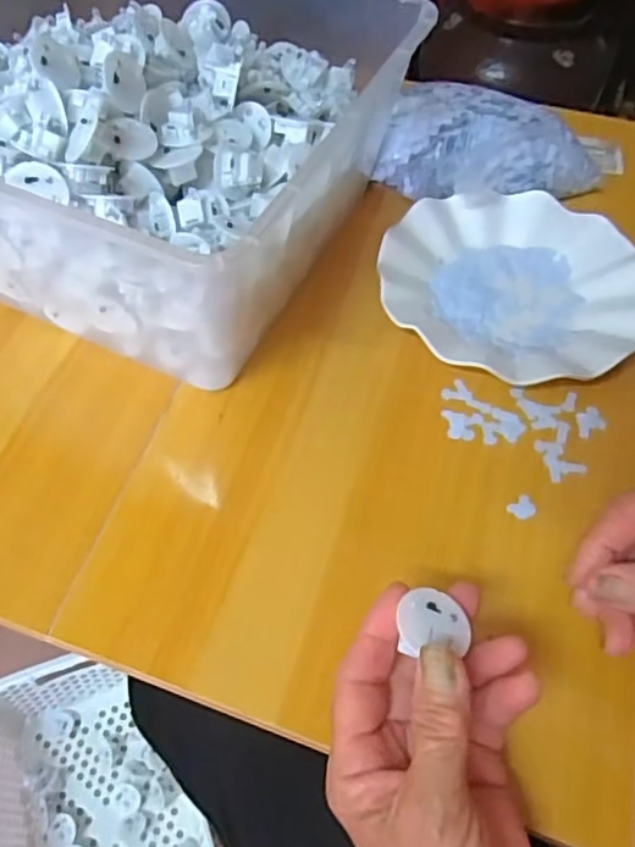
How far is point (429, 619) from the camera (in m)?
0.291
